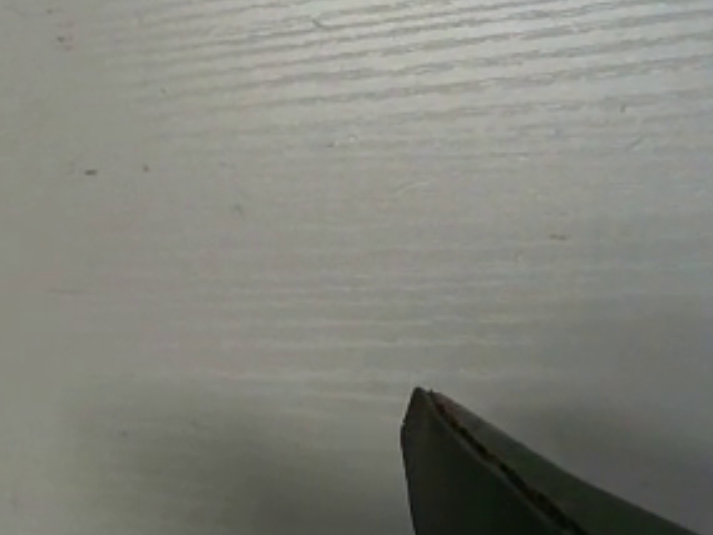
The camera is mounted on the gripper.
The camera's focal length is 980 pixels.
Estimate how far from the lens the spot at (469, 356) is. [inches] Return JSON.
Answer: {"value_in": 8.1}
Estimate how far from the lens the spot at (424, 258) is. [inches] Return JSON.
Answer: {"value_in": 8.1}
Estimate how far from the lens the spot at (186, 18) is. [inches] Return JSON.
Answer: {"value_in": 8.3}
